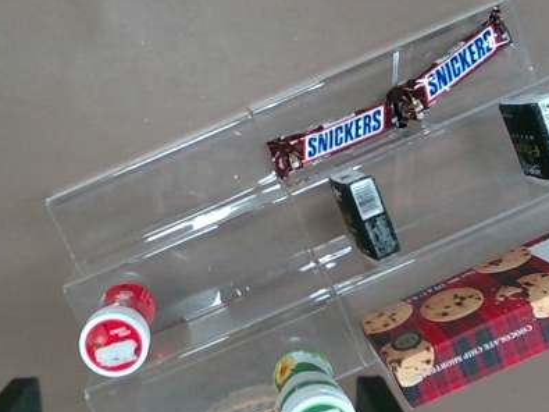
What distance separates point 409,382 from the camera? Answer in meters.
around 0.380 meters
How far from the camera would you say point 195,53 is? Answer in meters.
around 0.548 meters
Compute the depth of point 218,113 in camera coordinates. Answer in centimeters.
around 56.0 centimeters
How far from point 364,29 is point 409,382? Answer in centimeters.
around 35.2 centimeters
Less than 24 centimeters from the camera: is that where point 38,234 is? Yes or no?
no
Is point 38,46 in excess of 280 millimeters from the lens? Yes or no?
yes
